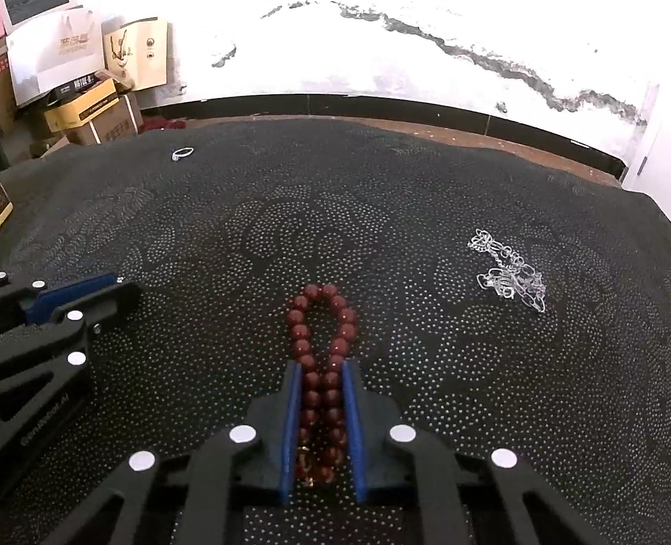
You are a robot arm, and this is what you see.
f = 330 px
Question: 4 centimeters: is the surface at [556, 465] farther than that from the camera?
Answer: Yes

Question: 77 centimeters: is the surface at [129, 63] farther than that from the camera?
Answer: Yes

Question: 8 centimeters: is the surface at [168, 308] farther than that from the camera?
Answer: Yes

Question: 20 centimeters: is the surface at [169, 133] farther than that from the camera?
Answer: Yes

Question: 10 centimeters: is the surface at [434, 509] farther than that from the camera?
Answer: No

Question: 40 centimeters: is the surface at [100, 126] farther than that from the camera?
Answer: Yes

